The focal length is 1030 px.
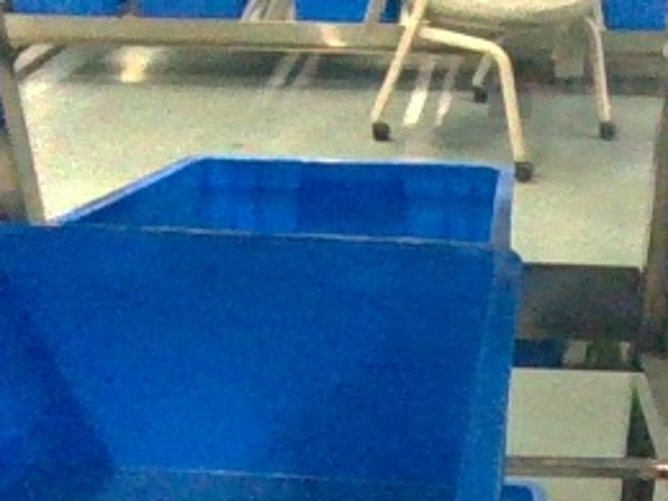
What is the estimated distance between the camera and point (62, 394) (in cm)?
67.4

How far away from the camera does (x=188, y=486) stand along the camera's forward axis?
663 mm

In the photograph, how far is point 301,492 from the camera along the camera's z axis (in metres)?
0.649

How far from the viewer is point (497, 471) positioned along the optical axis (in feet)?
1.173

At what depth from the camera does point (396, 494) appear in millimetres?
638

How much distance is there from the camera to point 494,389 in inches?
16.52

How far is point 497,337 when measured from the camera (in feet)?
1.558

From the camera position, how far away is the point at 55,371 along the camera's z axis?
26.35 inches
